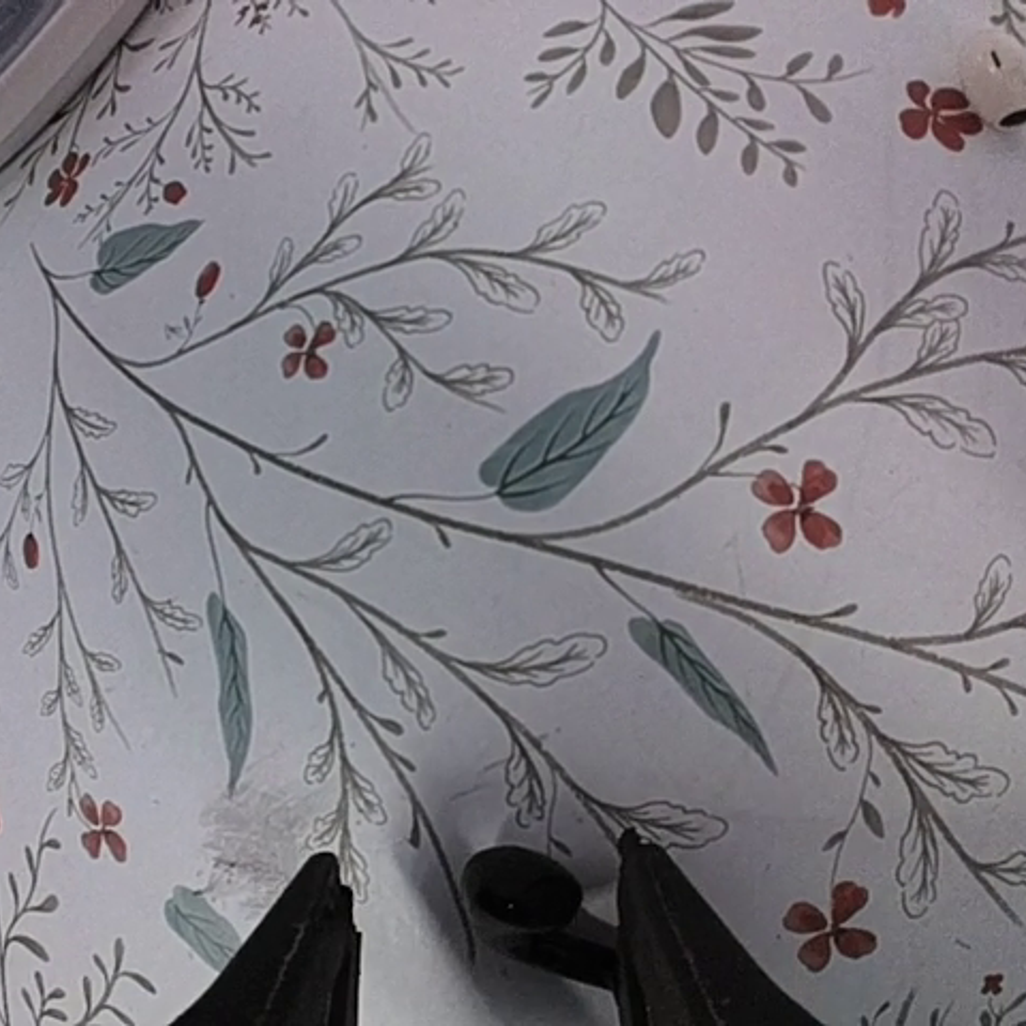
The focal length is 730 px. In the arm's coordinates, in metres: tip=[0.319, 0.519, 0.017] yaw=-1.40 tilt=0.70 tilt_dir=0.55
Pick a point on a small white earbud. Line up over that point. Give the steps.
Small white earbud: at (1005, 82)
Spot straight below the gripper: (492, 874)
Gap right in the image ≈ 0.097 m
Gap up in the image ≈ 0.118 m
Image right, in the arm's axes = (cos(yaw), sin(yaw)) = (cos(-1.40), sin(-1.40)) = (0.170, -0.985)
Image up, in the arm's axes = (-sin(yaw), cos(yaw)) = (0.985, 0.170)
Move = gap right × image right + gap up × image up = 0.097 × (0.170, -0.985) + 0.118 × (0.985, 0.170) = (0.133, -0.075) m
New position = tip + move = (0.319, 0.519) + (0.133, -0.075) = (0.452, 0.444) m
Length of the move = √(0.133² + (-0.075)²) = 0.153 m
Lined up to begin with (within 0.02 m)? 0.153 ≥ 0.02, so no
